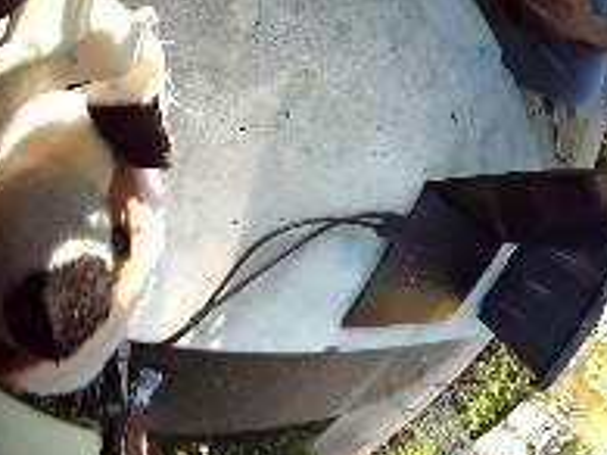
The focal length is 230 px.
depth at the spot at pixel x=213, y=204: 207 mm
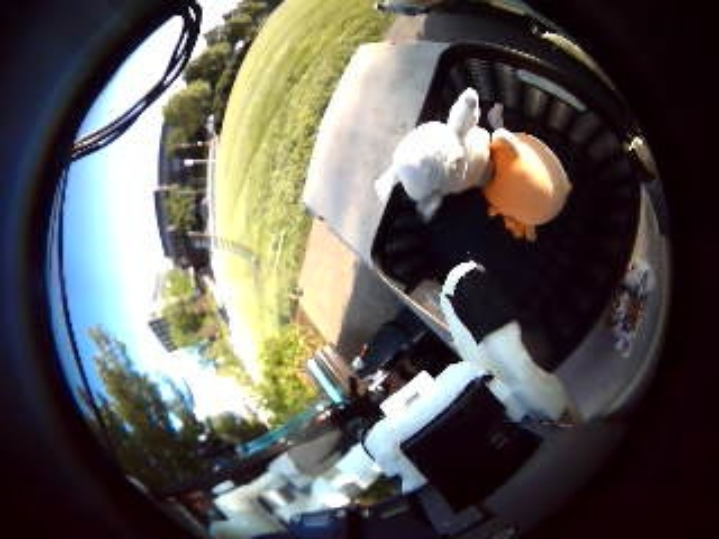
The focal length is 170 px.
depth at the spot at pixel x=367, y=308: 1284 mm
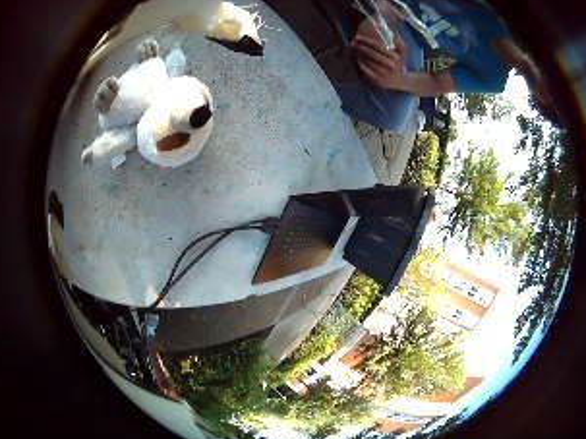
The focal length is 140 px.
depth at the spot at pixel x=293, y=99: 202 mm
